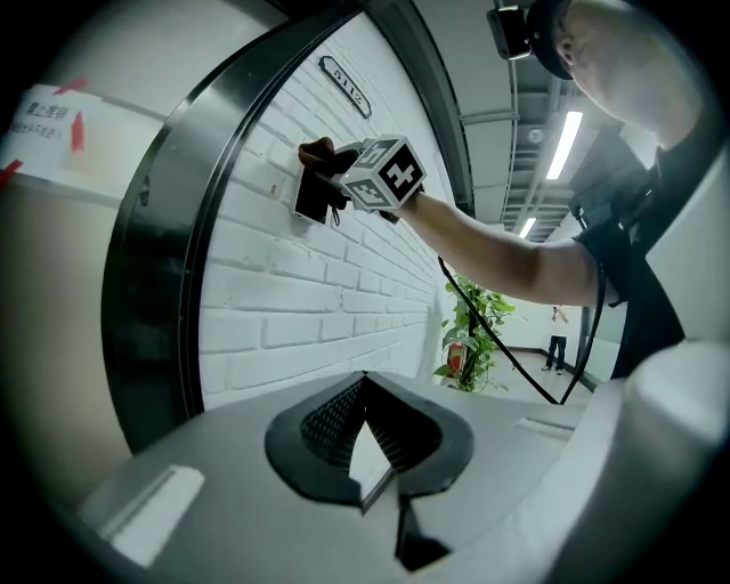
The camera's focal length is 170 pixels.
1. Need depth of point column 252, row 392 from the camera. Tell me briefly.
Close to 239 mm.
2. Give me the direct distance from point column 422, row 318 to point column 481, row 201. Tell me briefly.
Somewhere around 2886 mm.
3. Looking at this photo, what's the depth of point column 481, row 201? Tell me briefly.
2550 mm or so.
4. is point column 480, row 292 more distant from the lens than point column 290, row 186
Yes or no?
Yes.
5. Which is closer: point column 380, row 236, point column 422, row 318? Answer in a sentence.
Point column 380, row 236 is closer to the camera.
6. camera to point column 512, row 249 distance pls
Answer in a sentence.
I'd estimate 216 mm.
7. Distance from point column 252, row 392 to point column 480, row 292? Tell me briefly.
About 1606 mm apart.
